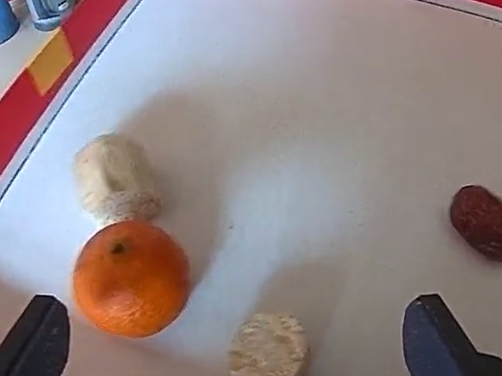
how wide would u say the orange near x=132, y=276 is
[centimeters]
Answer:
3.1
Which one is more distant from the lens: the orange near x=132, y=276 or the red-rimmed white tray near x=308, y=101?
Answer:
red-rimmed white tray
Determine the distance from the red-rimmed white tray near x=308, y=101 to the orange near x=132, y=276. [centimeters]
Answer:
10.7
